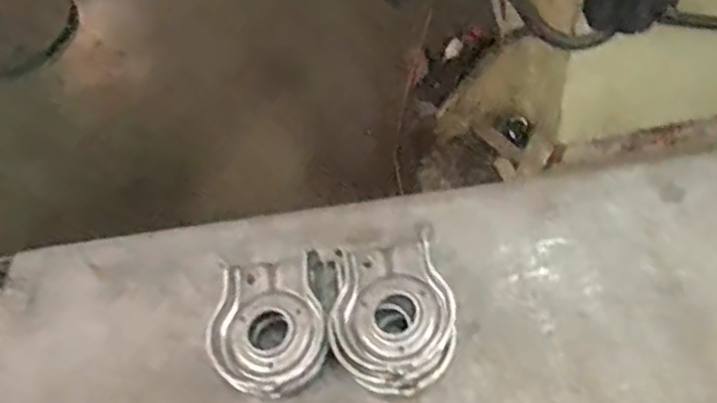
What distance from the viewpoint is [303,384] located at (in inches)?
24.35

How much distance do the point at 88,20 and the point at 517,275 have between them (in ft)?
6.24

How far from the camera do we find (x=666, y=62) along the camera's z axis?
672 millimetres

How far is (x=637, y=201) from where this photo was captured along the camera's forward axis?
0.67 meters

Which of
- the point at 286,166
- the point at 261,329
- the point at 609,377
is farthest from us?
the point at 286,166

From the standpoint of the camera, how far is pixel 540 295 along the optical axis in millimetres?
640

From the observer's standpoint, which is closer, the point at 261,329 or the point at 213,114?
the point at 261,329

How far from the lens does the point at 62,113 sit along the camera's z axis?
211.1 centimetres

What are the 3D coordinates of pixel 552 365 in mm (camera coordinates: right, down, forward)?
(176, 149, 611)

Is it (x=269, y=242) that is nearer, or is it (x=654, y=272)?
(x=654, y=272)

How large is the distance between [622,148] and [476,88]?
26.64 inches

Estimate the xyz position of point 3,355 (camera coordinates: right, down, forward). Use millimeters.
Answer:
(-349, 153, 720)

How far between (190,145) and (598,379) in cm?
171.6

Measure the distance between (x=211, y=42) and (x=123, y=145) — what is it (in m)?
0.41

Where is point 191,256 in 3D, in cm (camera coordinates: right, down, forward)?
(-17.0, 5.6, 72.6)

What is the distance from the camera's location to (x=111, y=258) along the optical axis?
0.73 m

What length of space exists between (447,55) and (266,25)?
641 mm

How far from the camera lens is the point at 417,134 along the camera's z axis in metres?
1.48

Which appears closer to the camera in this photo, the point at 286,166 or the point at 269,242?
the point at 269,242

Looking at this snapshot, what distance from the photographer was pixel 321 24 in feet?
6.84

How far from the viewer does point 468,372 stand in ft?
2.02

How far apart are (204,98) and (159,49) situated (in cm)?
21.7

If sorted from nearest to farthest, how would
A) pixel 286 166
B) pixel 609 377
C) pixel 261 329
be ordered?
pixel 609 377
pixel 261 329
pixel 286 166
